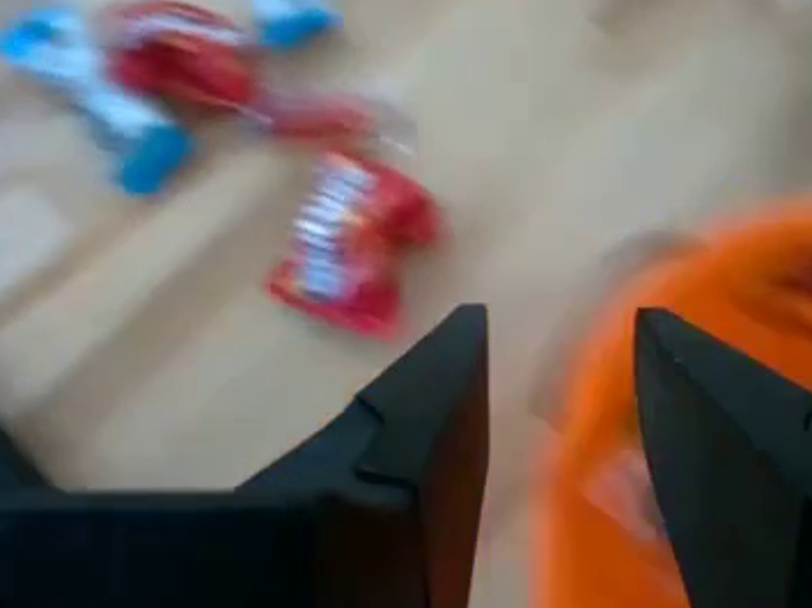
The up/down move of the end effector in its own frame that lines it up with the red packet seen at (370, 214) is 0.046 metres down.
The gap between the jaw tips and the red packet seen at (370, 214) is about 0.192 metres.
